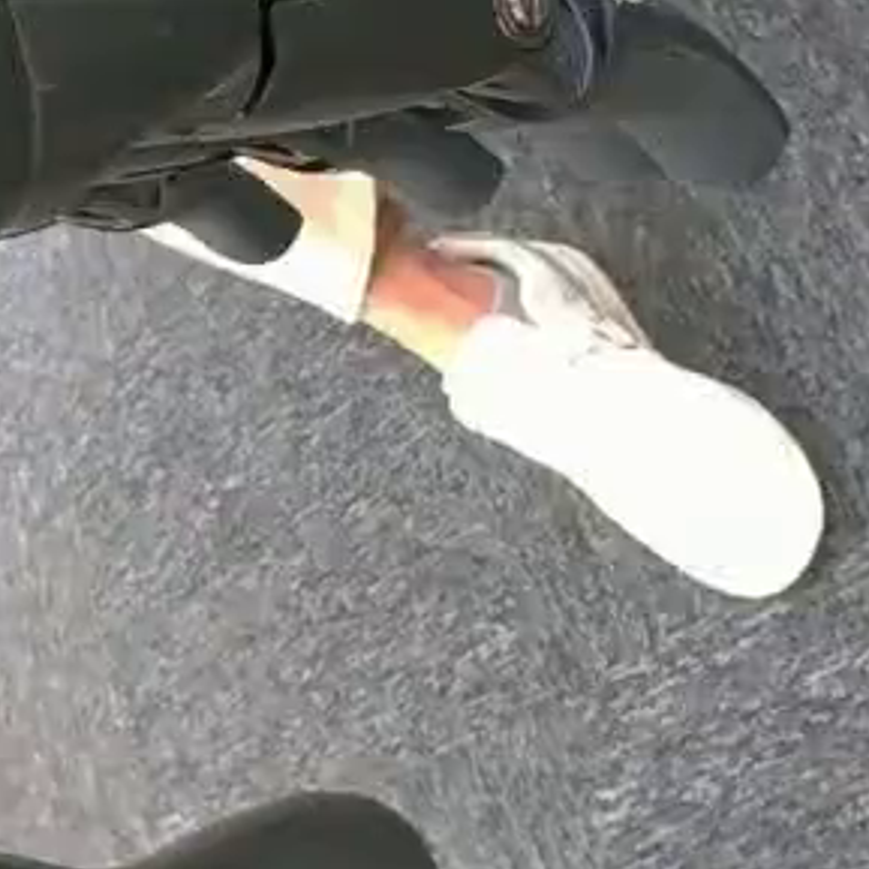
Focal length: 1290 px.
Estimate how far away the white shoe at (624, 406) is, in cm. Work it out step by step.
Real size: about 20.9 cm
Endpoints: (488, 315), (820, 538)
Apparent size = sqrt((820 - 488)^2 + (538 - 315)^2) = 400 px
Distance from the camera = focal length * real size / apparent size = 1290 * 20.9 / 400 = 67.4 cm
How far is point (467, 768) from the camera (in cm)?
85.0
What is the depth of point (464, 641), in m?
0.860
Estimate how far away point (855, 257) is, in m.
0.673
